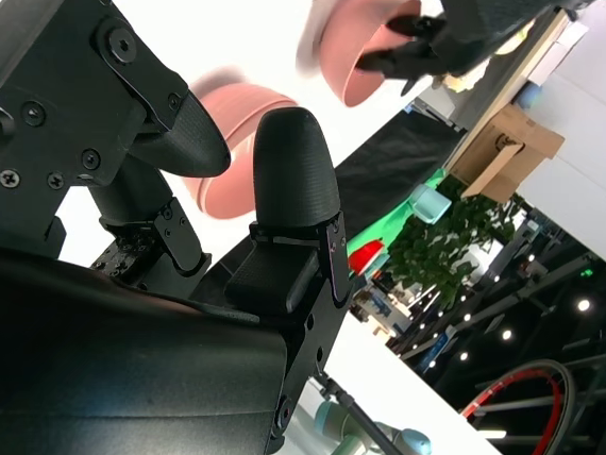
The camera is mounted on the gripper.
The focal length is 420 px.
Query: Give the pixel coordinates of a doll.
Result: I don't see the doll anywhere in the frame.
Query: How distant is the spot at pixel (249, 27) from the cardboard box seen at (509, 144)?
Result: As the crow flies, the cardboard box seen at (509, 144) to the spot at pixel (249, 27) is 1.90m.
